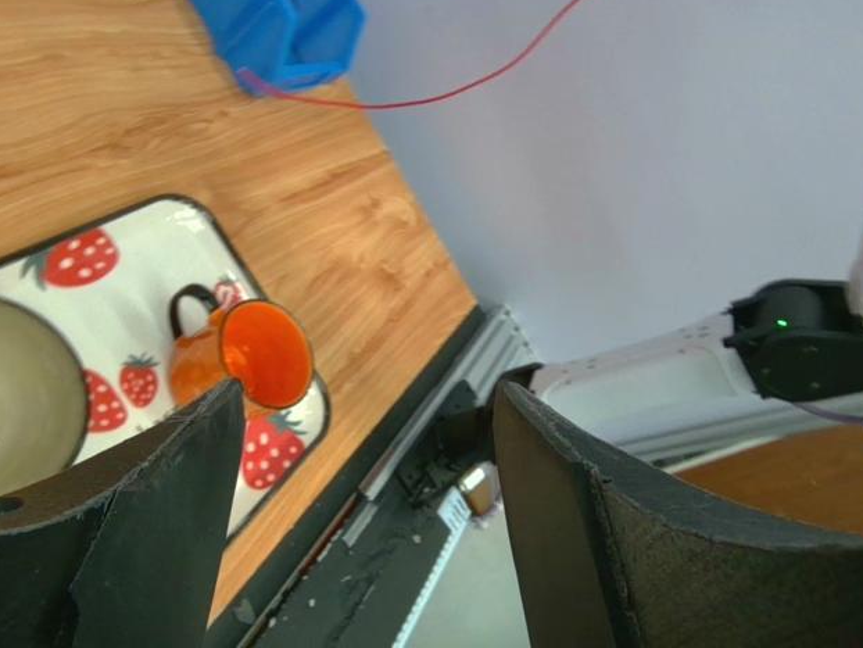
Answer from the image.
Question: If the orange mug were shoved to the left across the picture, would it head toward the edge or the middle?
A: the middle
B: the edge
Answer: B

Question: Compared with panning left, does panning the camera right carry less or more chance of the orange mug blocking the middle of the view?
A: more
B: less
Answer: B

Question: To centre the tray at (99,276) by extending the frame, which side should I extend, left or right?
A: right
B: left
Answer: B

